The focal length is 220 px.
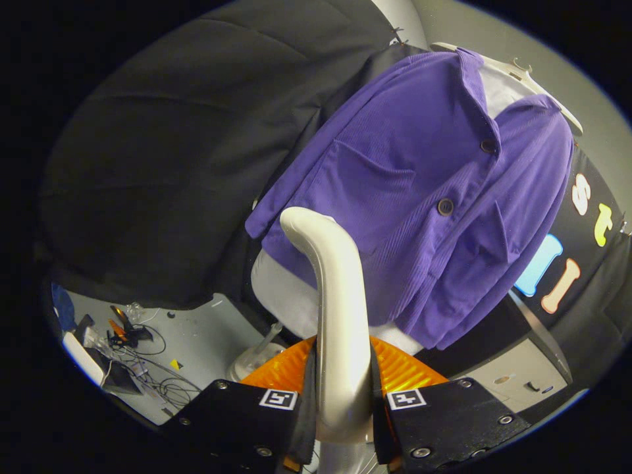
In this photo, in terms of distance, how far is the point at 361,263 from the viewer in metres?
0.270

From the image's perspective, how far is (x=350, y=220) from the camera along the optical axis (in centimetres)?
27.4

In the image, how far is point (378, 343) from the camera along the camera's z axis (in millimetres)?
113

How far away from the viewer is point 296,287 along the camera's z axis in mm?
319

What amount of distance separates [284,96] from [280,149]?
10.14 inches

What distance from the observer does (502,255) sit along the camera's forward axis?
7.62 inches

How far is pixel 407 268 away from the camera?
0.216 metres

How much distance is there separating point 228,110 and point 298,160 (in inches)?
21.57

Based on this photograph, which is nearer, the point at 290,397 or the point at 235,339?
the point at 290,397

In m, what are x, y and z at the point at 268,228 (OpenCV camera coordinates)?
(-0.079, -0.017, 0.352)

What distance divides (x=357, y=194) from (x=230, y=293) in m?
1.154

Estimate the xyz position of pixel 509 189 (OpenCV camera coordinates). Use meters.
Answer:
(0.245, -0.075, 0.187)

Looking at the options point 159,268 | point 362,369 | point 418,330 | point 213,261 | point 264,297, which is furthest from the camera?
point 213,261

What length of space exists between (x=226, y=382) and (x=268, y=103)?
2.833 ft

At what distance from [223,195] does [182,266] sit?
0.429 m

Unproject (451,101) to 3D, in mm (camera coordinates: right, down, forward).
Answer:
(176, -221, 195)

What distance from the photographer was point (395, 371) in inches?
3.21

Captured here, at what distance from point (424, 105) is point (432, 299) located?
1.015 feet

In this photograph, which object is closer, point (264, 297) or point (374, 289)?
point (374, 289)

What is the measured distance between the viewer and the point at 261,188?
2.841 ft

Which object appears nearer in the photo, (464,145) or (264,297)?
(464,145)

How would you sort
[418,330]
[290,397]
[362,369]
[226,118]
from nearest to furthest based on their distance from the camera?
[290,397], [362,369], [418,330], [226,118]

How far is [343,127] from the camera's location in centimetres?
27.7
